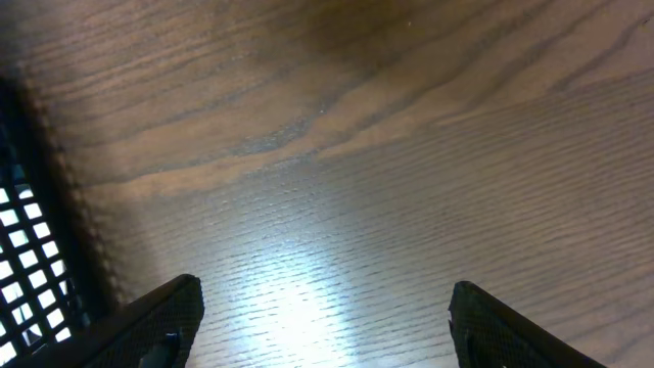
Tell me the distance between the camera and pixel column 146, row 225. (Unit: cm) Roughly is fine. -> About 22 centimetres.
Give me the direct distance from pixel column 197, row 314 to pixel column 548, row 51. (Unit: cm) Roughly is fine. -> About 22 centimetres.
Depth check: is pixel column 197, row 314 in front of pixel column 239, row 103 from the camera's point of view? Reply YES or NO. -> YES.
